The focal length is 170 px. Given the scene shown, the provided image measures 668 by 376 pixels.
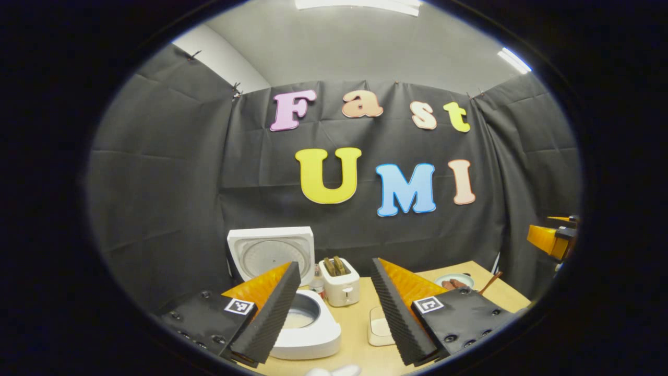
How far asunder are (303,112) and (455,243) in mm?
1434

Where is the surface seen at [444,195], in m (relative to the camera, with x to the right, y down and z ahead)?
(0.666, 0.034, 0.863)

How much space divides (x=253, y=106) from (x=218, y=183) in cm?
69.8

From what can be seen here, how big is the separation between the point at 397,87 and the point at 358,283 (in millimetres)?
1335

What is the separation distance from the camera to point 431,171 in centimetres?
87.8

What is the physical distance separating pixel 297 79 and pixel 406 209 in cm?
243.7

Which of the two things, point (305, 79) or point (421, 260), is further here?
point (305, 79)

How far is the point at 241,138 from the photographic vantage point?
0.969 metres

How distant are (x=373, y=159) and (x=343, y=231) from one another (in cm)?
48.9

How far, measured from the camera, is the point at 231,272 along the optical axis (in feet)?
2.944

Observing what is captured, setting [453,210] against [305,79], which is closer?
[453,210]

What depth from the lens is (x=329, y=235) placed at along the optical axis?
2.987 ft

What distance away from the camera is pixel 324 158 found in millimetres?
935

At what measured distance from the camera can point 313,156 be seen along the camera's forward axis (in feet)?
3.083

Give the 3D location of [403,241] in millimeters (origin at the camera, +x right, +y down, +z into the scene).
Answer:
(398, 339, 880)

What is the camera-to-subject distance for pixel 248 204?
3.052ft

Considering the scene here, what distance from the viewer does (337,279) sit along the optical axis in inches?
22.58

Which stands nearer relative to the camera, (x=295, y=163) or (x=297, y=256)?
(x=297, y=256)

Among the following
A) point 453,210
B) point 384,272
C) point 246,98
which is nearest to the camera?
point 384,272

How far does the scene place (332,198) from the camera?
3.024 feet

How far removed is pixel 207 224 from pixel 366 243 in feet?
3.176

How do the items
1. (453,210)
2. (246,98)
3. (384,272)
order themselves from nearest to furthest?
(384,272) → (453,210) → (246,98)

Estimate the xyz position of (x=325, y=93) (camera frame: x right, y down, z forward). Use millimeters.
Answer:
(-67, -772, 993)
